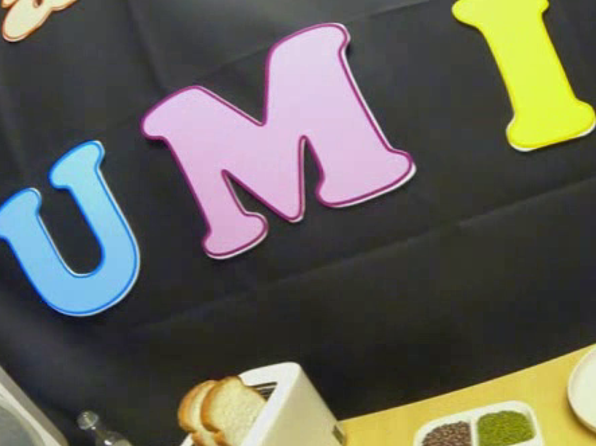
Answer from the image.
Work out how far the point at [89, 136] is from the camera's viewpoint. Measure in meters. 0.667 meters
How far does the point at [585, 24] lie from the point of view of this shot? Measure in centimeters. 51.8 centimeters
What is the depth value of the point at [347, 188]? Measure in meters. 0.627 meters
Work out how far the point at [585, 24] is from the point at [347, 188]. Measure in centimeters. 51.5 centimeters
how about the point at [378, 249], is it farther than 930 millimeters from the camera No
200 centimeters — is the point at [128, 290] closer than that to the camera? Yes
